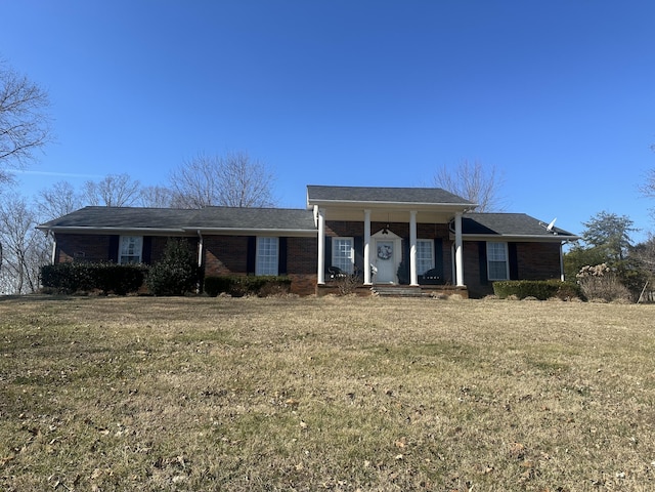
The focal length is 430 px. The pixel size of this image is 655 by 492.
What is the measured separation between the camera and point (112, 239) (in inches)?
725

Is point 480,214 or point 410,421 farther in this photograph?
point 480,214

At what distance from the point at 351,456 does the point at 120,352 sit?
4.25 metres

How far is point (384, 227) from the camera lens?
19.1m

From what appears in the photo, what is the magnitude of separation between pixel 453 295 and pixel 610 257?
20.7m

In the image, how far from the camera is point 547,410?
415 cm

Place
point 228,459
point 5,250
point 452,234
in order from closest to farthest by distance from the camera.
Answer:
1. point 228,459
2. point 452,234
3. point 5,250

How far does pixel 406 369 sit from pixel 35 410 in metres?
3.97

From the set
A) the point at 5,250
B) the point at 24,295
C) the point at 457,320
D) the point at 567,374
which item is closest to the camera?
the point at 567,374

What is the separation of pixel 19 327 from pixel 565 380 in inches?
341

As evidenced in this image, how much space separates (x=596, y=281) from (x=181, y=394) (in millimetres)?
16845

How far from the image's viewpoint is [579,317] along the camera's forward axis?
10.4m

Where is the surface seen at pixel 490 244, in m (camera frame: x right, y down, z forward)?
(7.34, -0.07, 19.41)

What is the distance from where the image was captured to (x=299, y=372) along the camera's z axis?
17.1 ft

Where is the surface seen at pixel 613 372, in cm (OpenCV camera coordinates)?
(360, 159, 542)

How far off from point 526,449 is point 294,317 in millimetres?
6582

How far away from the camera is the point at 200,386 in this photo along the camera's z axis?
465 centimetres

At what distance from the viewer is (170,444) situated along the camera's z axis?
131 inches

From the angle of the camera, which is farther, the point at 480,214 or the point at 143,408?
the point at 480,214

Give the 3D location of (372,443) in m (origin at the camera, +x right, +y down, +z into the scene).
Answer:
(0.35, 1.55, 3.39)

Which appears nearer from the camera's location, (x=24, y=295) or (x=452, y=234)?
(x=24, y=295)

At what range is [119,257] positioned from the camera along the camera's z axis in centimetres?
1842

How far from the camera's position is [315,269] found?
18.6 metres
